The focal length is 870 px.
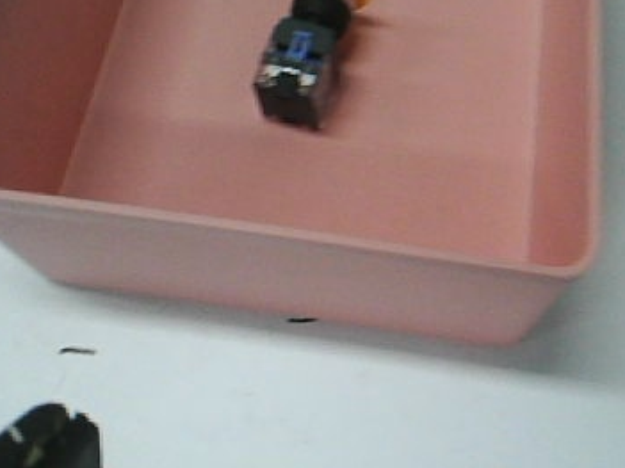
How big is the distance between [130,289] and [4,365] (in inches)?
2.46

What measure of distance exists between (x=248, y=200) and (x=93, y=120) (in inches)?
3.50

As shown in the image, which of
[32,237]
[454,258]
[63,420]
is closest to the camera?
[63,420]

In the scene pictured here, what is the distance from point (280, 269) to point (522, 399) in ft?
0.401

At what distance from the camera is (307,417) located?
1.203ft

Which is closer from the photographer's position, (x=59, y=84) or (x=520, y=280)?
(x=520, y=280)

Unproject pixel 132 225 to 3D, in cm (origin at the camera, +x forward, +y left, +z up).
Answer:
(30.4, 6.2, 0.3)

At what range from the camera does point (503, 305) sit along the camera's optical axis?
0.319 metres

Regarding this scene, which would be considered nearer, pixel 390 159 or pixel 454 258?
pixel 454 258

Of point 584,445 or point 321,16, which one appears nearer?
point 584,445

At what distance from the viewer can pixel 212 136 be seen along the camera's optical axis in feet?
1.385

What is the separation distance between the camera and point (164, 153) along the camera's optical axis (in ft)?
1.376

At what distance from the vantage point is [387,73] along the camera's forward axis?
0.437 m

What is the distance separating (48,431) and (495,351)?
0.293 meters

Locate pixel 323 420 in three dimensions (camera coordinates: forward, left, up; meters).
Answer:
(0.366, -0.005, -0.078)

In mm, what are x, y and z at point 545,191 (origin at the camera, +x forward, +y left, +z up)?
(372, -100, 18)

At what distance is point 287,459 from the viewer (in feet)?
1.179

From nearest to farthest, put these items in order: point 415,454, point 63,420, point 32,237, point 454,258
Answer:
point 63,420
point 454,258
point 32,237
point 415,454

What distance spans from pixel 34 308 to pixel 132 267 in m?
0.070

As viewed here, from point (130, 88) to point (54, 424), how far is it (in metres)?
0.350

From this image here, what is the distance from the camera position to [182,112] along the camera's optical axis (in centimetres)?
42.9

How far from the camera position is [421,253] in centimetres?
28.4

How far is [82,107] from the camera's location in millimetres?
428
